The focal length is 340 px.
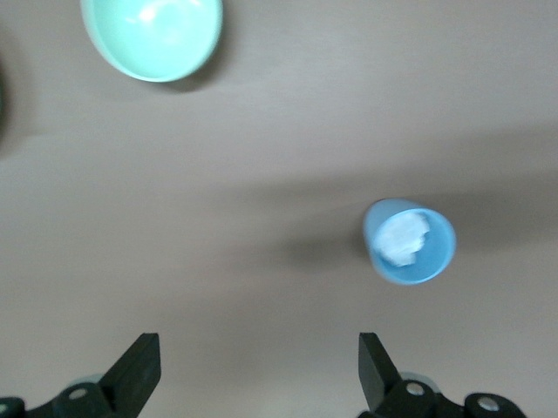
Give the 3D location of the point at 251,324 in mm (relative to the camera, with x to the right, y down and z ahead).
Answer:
(-43, 159, 481)

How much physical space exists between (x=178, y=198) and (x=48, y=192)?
6.89 inches

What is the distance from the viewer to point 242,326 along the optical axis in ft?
1.583

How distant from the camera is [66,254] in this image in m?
0.465

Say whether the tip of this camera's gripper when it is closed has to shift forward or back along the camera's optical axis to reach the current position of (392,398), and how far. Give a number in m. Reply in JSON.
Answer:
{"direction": "back", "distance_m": 0.063}

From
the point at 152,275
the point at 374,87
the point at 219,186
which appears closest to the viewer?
the point at 374,87

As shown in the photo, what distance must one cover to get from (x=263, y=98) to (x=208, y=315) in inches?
11.99

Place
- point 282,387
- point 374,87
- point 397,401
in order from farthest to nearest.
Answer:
point 282,387, point 374,87, point 397,401

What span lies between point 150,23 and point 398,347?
526mm

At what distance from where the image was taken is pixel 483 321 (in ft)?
1.530

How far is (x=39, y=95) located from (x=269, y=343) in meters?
0.443

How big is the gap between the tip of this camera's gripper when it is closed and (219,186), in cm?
29.3

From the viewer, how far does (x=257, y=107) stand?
406mm

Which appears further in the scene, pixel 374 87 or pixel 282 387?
pixel 282 387

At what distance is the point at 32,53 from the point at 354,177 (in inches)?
16.37

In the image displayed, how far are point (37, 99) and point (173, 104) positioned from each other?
0.171 metres

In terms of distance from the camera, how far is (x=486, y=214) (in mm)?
428

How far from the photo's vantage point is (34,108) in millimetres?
417

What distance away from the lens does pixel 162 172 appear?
431mm

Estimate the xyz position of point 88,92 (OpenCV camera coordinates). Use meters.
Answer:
(-0.236, -0.147, 0.410)

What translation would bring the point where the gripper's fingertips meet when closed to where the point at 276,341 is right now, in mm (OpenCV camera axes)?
(3, 124, 322)

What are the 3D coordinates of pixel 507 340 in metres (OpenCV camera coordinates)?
(0.319, 0.180, 0.472)

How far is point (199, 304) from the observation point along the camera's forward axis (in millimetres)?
476

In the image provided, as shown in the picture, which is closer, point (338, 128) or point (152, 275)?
point (338, 128)

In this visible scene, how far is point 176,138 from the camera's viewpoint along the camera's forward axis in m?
0.419

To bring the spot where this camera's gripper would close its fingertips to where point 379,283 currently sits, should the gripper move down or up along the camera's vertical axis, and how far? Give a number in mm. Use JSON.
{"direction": "down", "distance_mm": 34}

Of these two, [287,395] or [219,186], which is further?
[287,395]
